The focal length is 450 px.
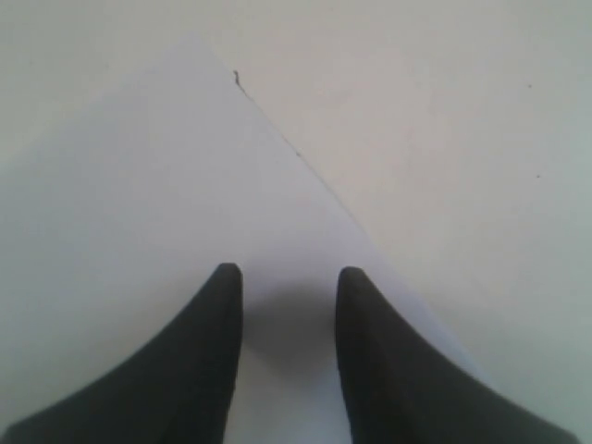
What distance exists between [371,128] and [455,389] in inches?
3.08

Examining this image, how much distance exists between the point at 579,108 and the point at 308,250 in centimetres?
8.6

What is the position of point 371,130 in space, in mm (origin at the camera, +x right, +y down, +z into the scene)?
(22, -20, 130)

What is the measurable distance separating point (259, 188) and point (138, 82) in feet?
0.154

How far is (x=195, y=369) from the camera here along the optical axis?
0.073 m

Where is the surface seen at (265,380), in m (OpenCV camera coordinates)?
(-0.008, 0.046, 0.118)

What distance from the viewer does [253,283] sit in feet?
0.403

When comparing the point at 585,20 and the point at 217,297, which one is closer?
the point at 217,297

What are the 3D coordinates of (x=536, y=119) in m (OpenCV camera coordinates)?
(0.067, -0.023, 0.128)

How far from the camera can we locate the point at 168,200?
0.129 meters

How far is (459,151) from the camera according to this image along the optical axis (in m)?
0.128

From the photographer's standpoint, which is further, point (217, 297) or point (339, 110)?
point (339, 110)

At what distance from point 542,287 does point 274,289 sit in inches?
2.77

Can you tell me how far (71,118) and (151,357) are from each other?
86 millimetres

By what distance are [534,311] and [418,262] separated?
31 millimetres

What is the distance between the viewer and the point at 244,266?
124mm

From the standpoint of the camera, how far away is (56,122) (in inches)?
5.21

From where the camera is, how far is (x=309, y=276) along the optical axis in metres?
0.123

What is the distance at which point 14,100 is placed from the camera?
0.434 ft

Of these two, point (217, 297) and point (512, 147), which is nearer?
point (217, 297)

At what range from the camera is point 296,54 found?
0.438ft
